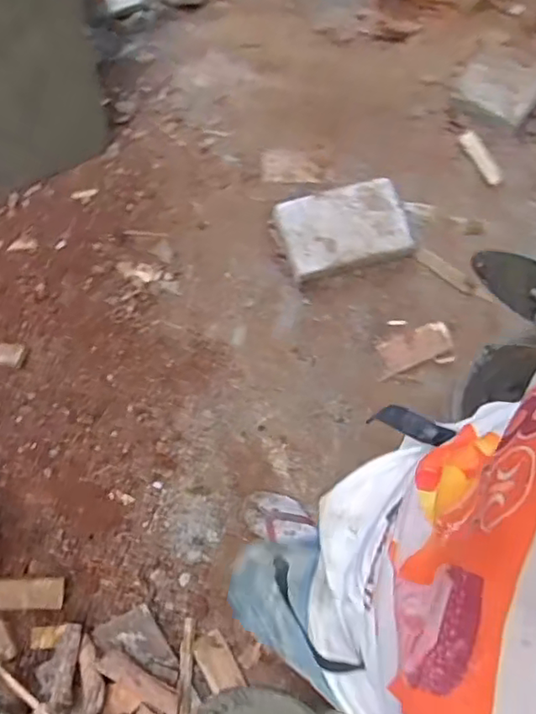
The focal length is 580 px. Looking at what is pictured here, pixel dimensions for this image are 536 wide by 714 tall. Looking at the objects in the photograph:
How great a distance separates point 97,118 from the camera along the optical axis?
1.552 meters

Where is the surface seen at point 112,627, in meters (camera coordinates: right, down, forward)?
(-0.334, 0.576, 1.198)

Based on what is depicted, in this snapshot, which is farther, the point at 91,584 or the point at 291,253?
the point at 291,253

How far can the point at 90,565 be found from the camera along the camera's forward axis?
4.062ft

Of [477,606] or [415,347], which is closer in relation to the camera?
[477,606]

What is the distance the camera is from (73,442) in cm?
131.7

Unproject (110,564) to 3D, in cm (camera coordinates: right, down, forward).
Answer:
(-35.1, 45.9, 124.8)

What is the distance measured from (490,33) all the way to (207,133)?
946 mm

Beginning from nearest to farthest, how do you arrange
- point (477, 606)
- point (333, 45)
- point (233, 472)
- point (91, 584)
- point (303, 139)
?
1. point (477, 606)
2. point (91, 584)
3. point (233, 472)
4. point (303, 139)
5. point (333, 45)

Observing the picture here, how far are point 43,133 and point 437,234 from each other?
107.1 cm

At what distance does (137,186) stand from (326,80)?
0.658 meters

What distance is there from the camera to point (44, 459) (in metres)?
1.294

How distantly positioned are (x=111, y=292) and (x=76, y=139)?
0.447m

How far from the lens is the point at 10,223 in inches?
57.90

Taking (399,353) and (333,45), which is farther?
(333,45)

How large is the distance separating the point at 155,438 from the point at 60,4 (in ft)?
3.590

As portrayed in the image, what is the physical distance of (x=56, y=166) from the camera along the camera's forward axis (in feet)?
4.972

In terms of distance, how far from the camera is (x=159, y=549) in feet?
4.183

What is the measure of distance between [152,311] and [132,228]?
0.253m

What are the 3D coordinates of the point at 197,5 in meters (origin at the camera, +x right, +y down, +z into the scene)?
(-0.229, -1.087, 1.830)

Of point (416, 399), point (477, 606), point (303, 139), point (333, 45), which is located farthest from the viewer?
point (333, 45)

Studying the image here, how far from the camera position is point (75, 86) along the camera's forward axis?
150.7 centimetres

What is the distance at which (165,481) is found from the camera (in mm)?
1321
